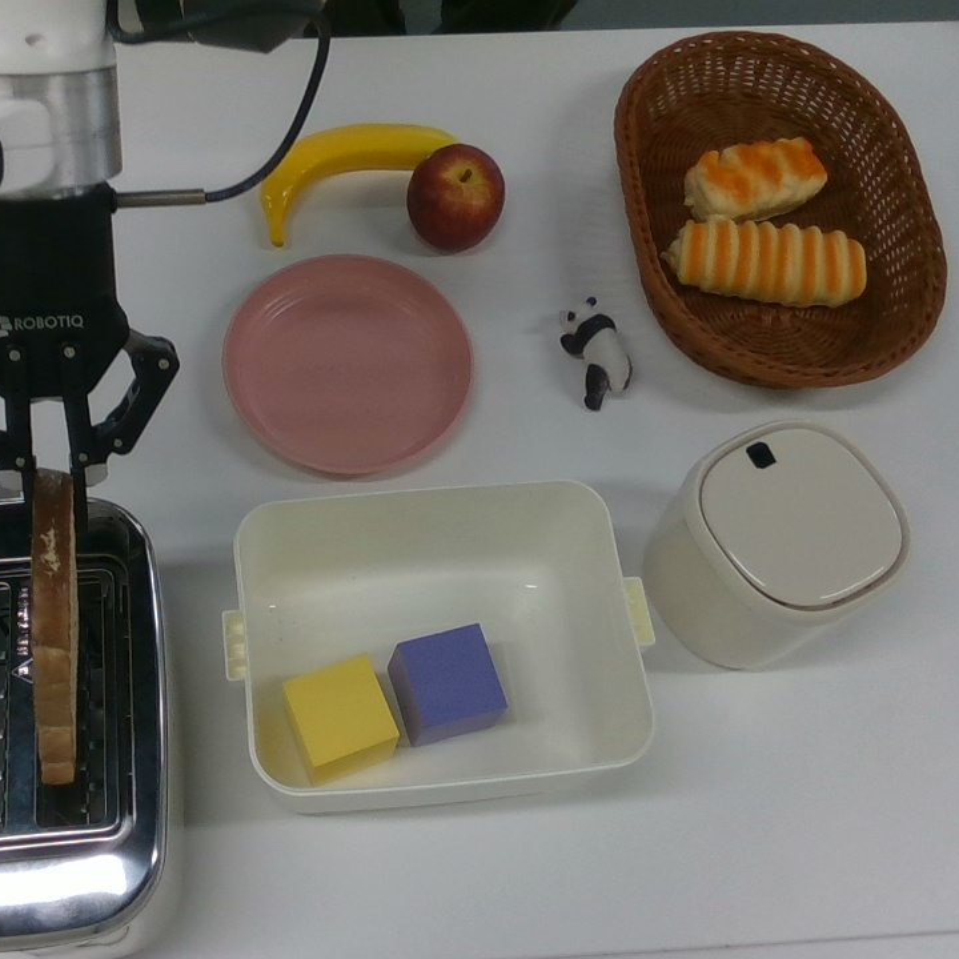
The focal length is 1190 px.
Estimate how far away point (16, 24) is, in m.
0.483
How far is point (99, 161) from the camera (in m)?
0.523
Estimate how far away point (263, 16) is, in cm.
55.2
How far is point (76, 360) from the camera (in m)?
0.568
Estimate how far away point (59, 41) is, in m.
0.491
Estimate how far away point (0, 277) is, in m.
0.531
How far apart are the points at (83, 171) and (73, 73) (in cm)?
4.0
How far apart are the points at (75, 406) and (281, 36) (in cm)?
20.7
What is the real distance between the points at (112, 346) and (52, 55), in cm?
14.1
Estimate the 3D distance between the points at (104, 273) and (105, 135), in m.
0.064
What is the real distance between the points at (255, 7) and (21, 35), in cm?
11.7
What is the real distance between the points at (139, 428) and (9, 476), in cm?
7.0
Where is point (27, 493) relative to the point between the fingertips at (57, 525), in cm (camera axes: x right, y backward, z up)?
-1.1, 2.3, 1.7
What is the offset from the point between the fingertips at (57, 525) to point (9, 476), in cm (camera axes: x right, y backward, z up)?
-1.9, 2.4, 2.6
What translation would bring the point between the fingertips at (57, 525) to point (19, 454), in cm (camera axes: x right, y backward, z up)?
-1.2, 3.4, 3.6
